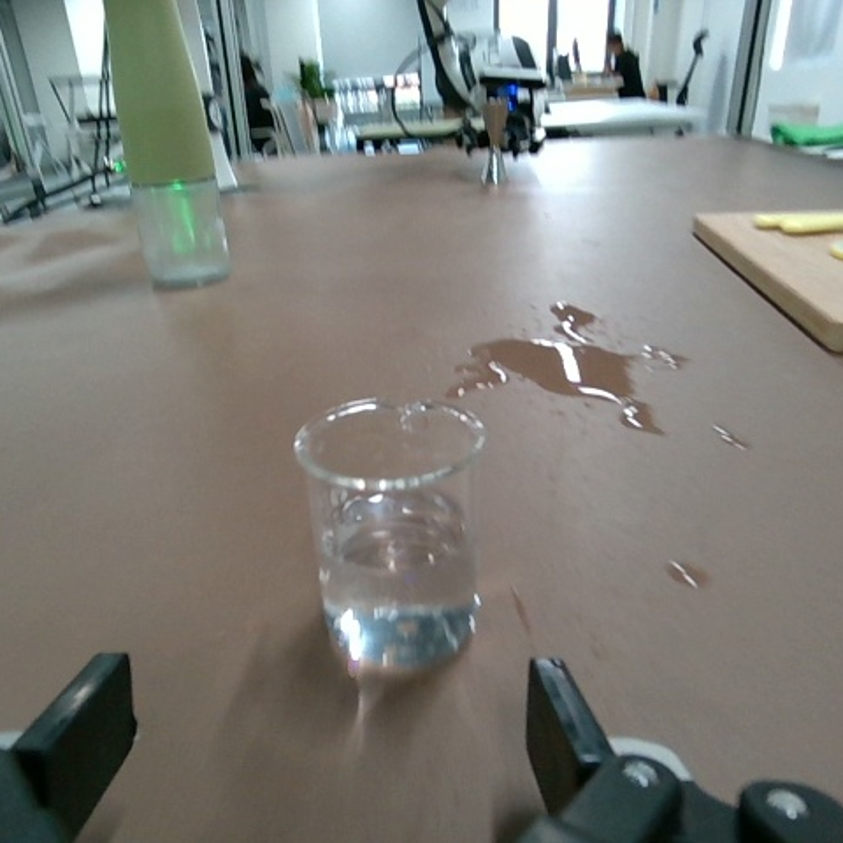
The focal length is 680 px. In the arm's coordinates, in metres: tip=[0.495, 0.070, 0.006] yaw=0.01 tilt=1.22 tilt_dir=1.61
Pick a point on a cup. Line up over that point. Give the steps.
Cup: at (389, 466)
Spot straight below the gripper: (341, 713)
Error right in the image ≈ 0.016 m
Error up in the image ≈ 0.078 m
Image right, in the arm's axes = (cos(yaw), sin(yaw)) = (cos(0.01), sin(0.01)) = (1.000, 0.010)
Image up, in the arm's axes = (-sin(yaw), cos(yaw)) = (-0.010, 1.000)
Move = error right * image right + error up * image up = 0.016 * (1.000, 0.010) + 0.078 * (-0.010, 1.000) = (0.015, 0.078) m
Target = tip + move = (0.495, 0.070) + (0.015, 0.078) = (0.510, 0.148) m
Length of the move = sqrt(0.015^2 + 0.078^2) = 0.079 m
Lined up before moving (within 0.02 m)? 0.079 >= 0.02, so no
